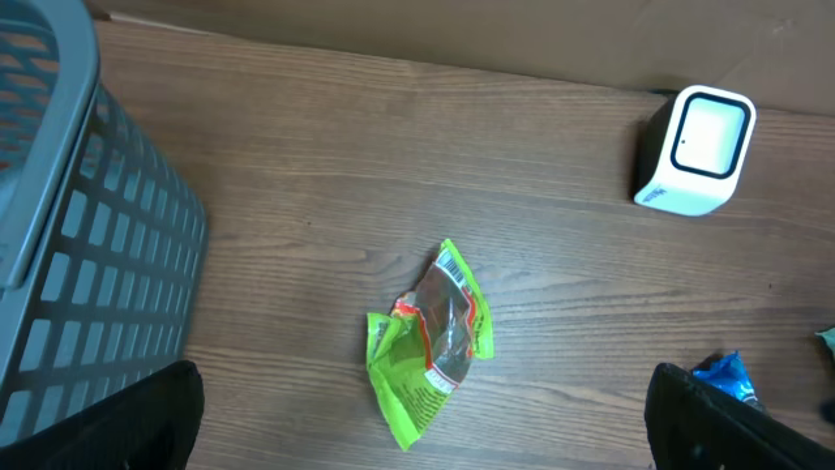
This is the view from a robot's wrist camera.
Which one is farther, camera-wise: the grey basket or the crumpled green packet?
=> crumpled green packet
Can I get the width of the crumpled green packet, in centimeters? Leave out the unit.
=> 10.3
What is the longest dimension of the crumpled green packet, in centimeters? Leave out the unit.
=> 14.5
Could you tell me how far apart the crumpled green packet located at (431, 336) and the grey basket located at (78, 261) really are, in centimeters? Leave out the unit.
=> 27.6
